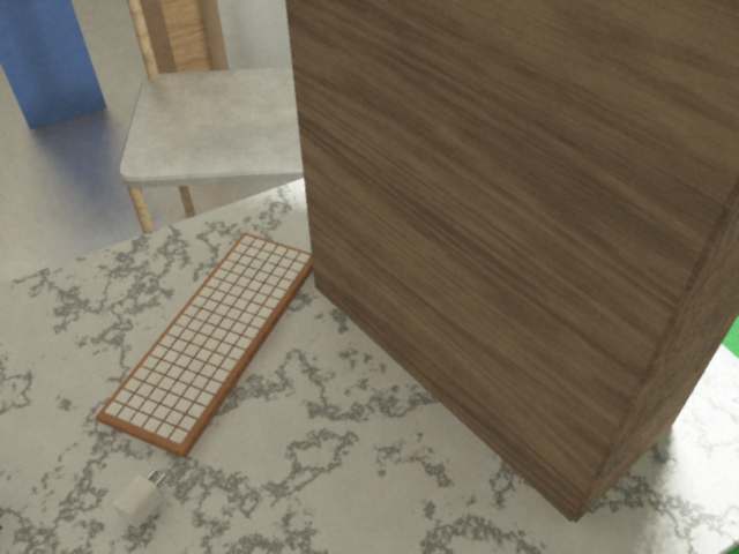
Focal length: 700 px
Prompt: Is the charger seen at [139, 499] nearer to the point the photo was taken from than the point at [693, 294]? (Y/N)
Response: N.

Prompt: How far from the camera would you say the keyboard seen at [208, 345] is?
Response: Approximately 930 millimeters.

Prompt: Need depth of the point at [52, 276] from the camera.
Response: Approximately 1041 millimeters.

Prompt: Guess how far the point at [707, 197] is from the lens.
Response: Approximately 439 millimeters.

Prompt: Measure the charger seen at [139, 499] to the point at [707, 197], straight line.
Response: Approximately 636 millimeters.

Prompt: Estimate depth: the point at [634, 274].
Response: Approximately 519 millimeters.

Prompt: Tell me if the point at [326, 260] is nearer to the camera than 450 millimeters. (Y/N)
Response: N.

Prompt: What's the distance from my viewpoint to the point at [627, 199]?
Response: Approximately 489 millimeters.

